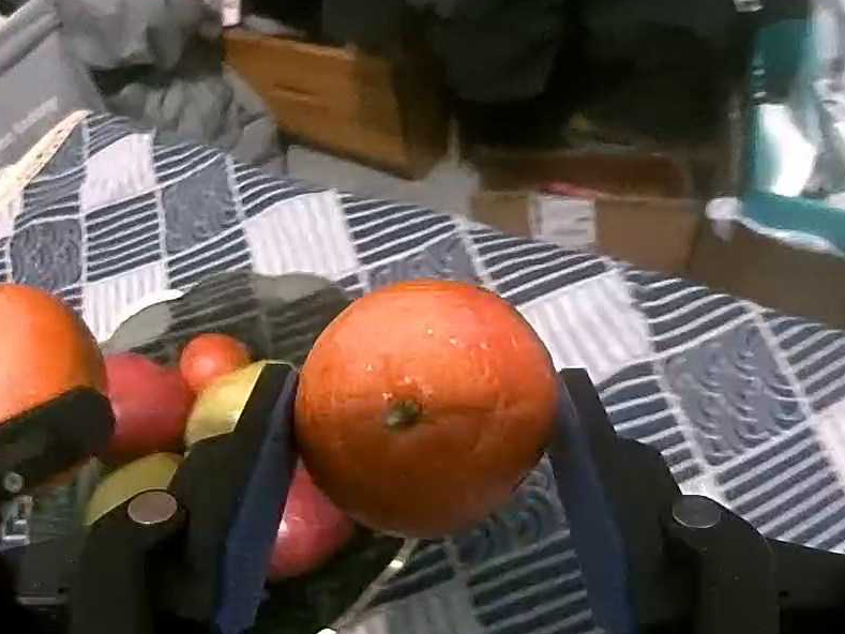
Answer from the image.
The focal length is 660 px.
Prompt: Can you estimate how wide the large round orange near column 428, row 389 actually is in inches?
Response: Approximately 1.6 in.

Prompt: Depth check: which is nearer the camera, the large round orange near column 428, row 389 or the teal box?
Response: The large round orange.

